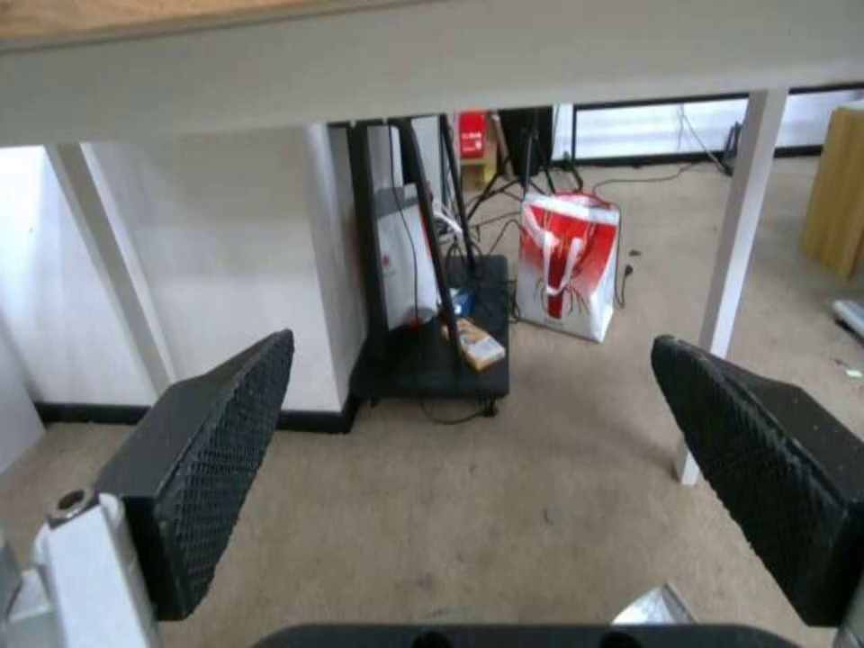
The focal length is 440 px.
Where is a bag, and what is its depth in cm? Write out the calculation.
Location: (568, 241)
Edge pixels: (519, 262), (614, 269)
Span in pixels = sqrt((614 - 519)^2 + (269 - 262)^2) = 95 px
Actual span ≈ 27.7 cm
Distance = focal length * actual span / span in pixels = 440 * 27.7 / 95 = 128.3 cm
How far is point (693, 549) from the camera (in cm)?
79.6
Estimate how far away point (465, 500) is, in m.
0.931
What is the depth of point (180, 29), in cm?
18.5
